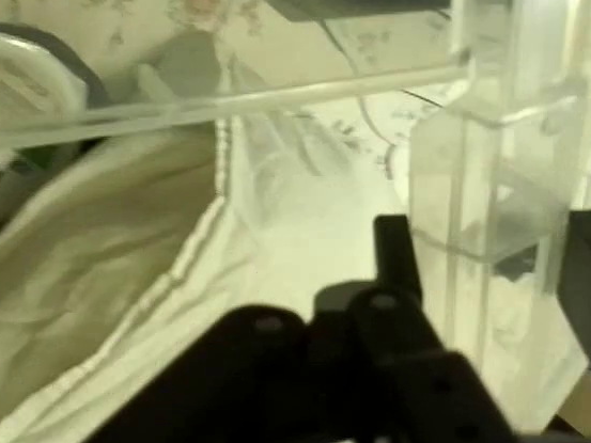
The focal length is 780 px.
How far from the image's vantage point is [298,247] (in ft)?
1.723

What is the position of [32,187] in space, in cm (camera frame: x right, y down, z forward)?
(-16.6, -2.2, 51.1)

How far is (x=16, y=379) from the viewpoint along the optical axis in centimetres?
48.2

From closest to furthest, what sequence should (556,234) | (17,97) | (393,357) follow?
1. (393,357)
2. (556,234)
3. (17,97)

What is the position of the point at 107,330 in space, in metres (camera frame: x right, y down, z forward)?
(-0.111, 0.064, 0.480)

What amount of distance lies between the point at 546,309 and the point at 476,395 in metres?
0.090

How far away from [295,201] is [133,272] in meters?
0.113

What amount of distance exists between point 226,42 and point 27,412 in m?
0.269

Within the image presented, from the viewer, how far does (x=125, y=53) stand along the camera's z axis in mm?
520

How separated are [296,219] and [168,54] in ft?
0.465

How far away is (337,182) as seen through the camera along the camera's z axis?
0.555 metres

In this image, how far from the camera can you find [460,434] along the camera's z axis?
89 mm

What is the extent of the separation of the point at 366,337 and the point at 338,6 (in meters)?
0.276

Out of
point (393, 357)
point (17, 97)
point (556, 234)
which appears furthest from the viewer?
point (17, 97)

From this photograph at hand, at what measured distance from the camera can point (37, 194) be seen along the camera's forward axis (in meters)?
0.500

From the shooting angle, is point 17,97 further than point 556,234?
Yes

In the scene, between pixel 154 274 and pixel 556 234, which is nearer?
pixel 556 234

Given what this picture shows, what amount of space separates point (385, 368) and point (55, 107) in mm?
434

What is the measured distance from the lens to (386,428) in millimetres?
105

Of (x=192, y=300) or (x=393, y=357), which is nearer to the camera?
(x=393, y=357)

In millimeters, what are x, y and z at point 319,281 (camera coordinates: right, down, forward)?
(17, 41, 547)

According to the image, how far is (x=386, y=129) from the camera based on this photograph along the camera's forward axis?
0.705 m

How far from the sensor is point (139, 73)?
53.0cm
